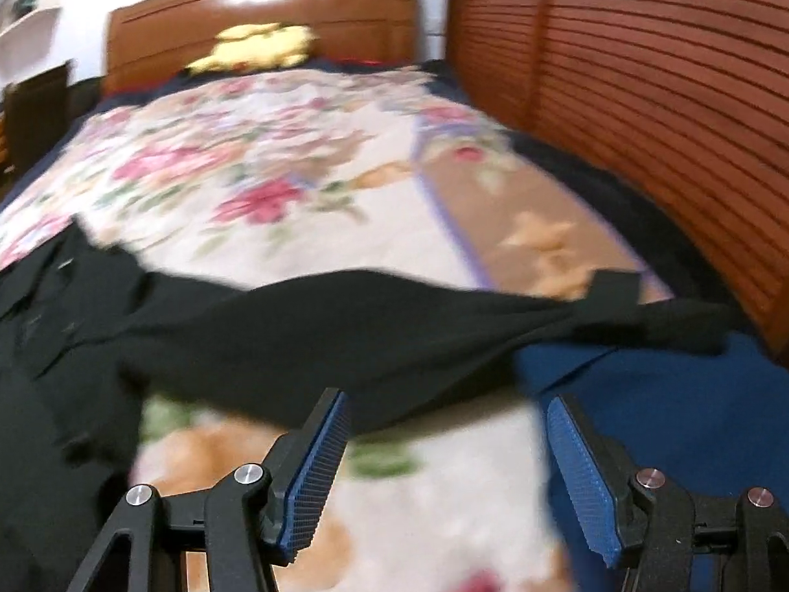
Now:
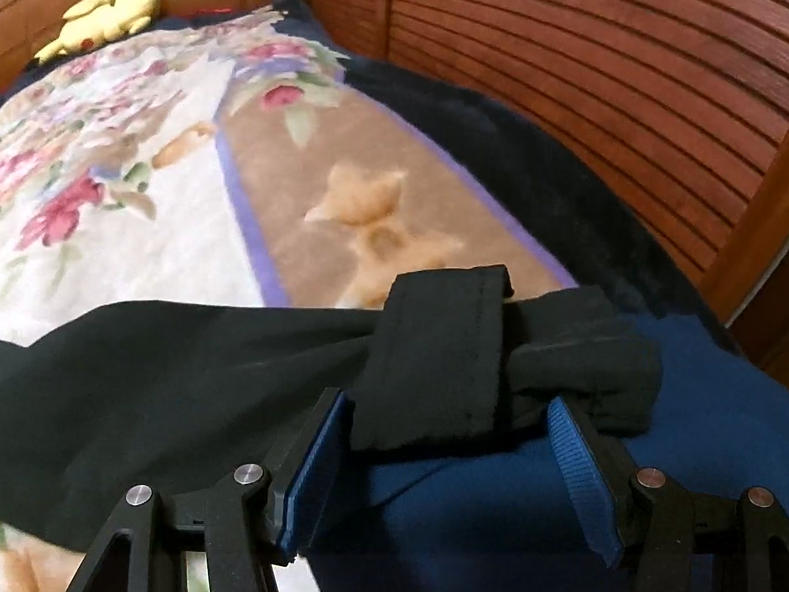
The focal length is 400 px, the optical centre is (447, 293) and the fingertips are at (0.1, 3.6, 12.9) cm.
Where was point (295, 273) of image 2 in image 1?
[502, 274]
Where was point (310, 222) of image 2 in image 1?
[507, 245]
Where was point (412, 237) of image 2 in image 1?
[579, 262]
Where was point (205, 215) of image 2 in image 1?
[418, 229]
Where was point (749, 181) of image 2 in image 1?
out of view
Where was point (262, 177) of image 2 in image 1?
[465, 211]
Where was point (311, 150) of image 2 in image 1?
[501, 198]
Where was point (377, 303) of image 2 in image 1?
[558, 295]
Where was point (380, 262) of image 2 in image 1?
[559, 274]
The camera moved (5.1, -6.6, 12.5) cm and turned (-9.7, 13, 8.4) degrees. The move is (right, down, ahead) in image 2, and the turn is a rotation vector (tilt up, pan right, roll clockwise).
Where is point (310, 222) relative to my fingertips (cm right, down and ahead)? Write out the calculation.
Same point in image 1: (507, 245)
Lens distortion: too large to triangulate
Depth: about 24.6 cm
Right of the camera: about -8.9 cm
Down from the camera: about -4.6 cm
Offset = (right, down, depth) - fingertips = (-8.9, -4.6, 24.6) - (0.1, 3.6, 12.9) = (-9.0, -8.2, 11.7) cm
Would the fingertips close on that exact spot? no
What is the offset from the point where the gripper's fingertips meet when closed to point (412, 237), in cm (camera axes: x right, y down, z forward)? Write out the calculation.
Same point in image 1: (579, 262)
Lens distortion: too large to triangulate
Depth: about 23.4 cm
Right of the camera = (x - centre x) * depth / focal length = (412 - 447) * 23.4 / 400 = -2.0 cm
Down from the camera = (y - centre y) * depth / focal length = (237 - 293) * 23.4 / 400 = -3.3 cm
Offset = (right, down, depth) - fingertips = (-2.0, -3.3, 23.4) - (0.1, 3.6, 12.9) = (-2.1, -6.9, 10.5) cm
Would the fingertips close on that exact spot? no
